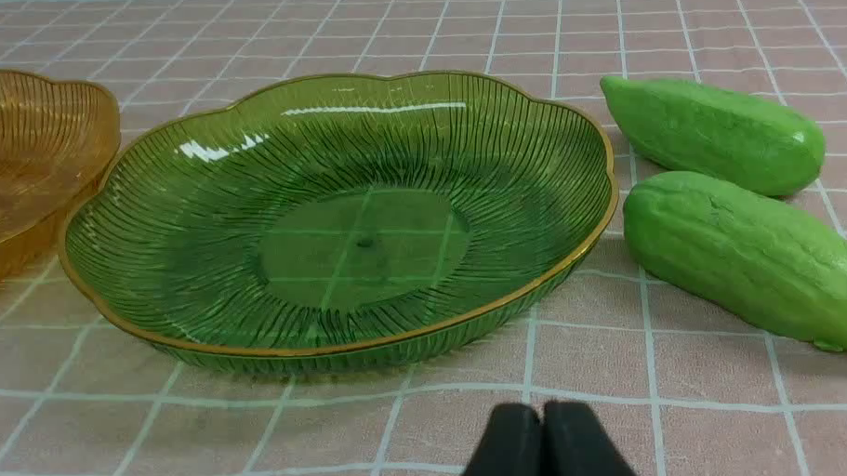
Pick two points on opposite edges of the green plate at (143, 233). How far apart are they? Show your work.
Actual size ≈ 23.5 cm
Opposite edges: (61, 252), (619, 193)
Size in pixels = √((619 − 61)² + (252 − 193)²) = 561 px
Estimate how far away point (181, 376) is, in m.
0.343
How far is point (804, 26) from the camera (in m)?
0.646
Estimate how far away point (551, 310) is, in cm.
36.6
